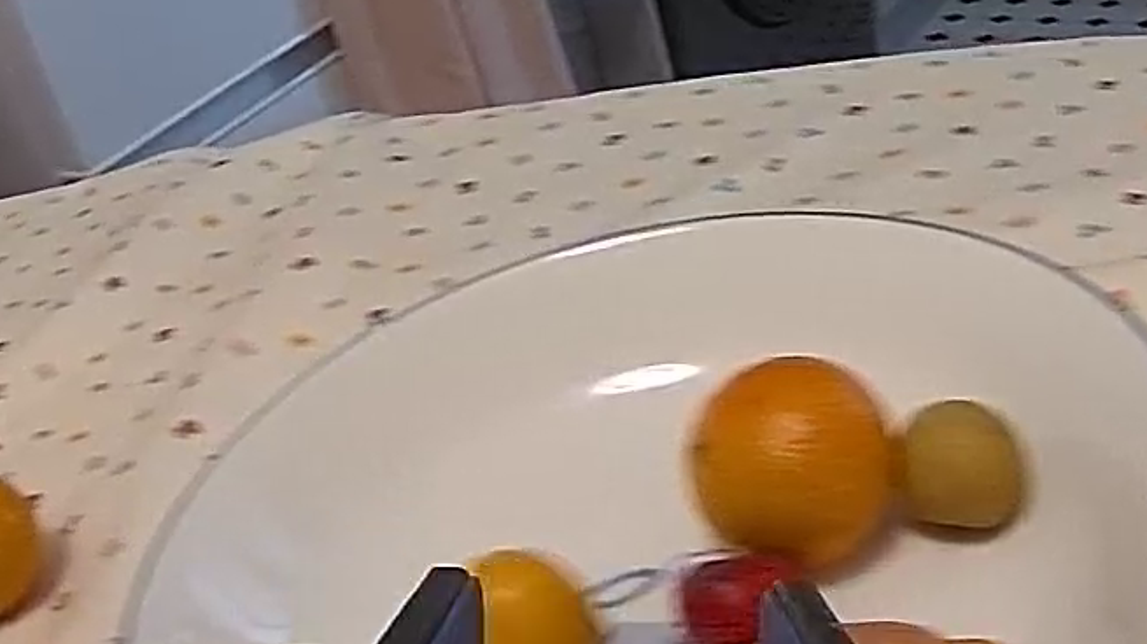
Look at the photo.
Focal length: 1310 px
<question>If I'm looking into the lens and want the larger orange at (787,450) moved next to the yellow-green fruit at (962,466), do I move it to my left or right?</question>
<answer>left</answer>
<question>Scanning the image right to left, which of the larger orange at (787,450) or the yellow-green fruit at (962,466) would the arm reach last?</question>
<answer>the larger orange</answer>
